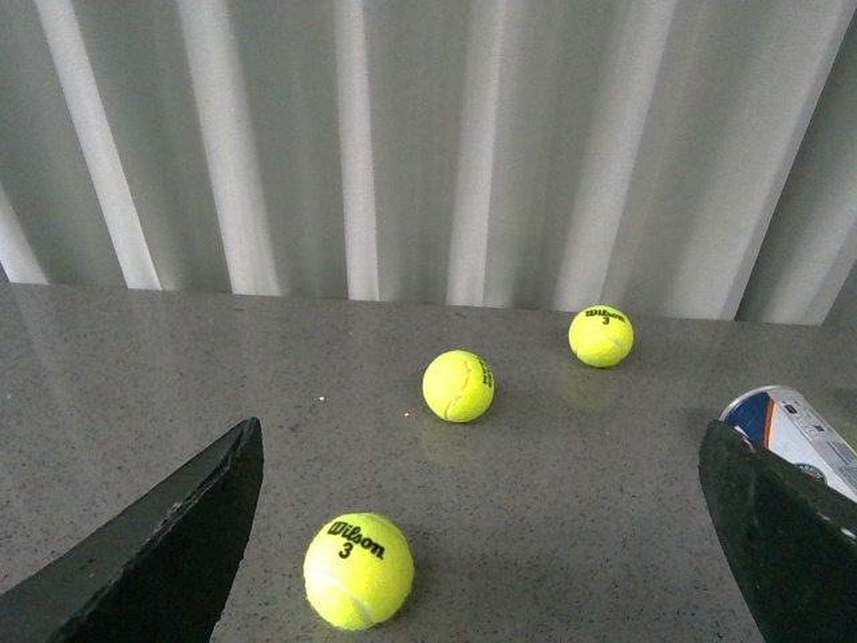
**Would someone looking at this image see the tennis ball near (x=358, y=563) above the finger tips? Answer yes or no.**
No.

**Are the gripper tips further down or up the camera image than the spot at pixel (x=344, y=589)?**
Up.

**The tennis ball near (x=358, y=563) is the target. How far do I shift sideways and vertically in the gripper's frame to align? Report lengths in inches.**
left: 2.0, down: 8.1

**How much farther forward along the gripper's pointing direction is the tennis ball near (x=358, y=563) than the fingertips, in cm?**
12.4

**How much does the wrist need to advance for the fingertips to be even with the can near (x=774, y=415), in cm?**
24.0

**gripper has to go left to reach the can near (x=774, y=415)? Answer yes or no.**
No.

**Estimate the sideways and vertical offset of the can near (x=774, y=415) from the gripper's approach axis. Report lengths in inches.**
right: 10.1, down: 7.5

